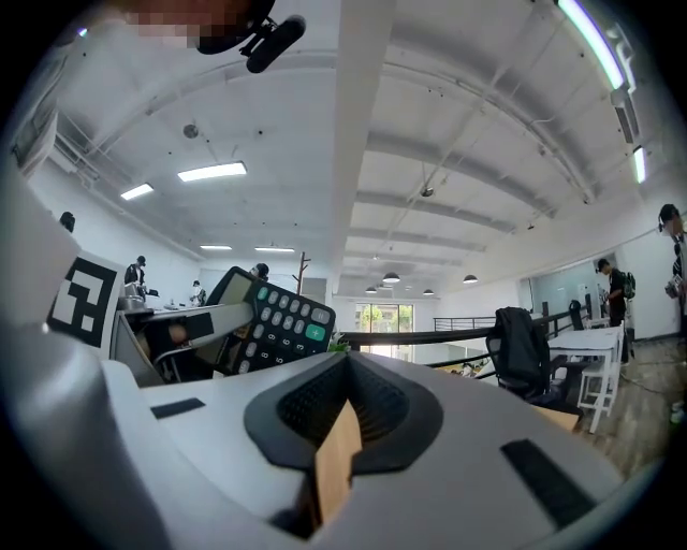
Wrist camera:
**Camera distance of the spot at column 454, row 208? Round it.**
It's about 3.7 m away.

**Farther one, the spot at column 377, row 183 or the spot at column 329, row 211?**
It would be the spot at column 329, row 211.

**What is the direct line distance between the spot at column 454, row 208 and the spot at column 329, row 211? Round it.**
About 3.4 m, straight-line.

**Say the depth of the spot at column 275, row 271. Round it.**
Estimated at 5.9 m.

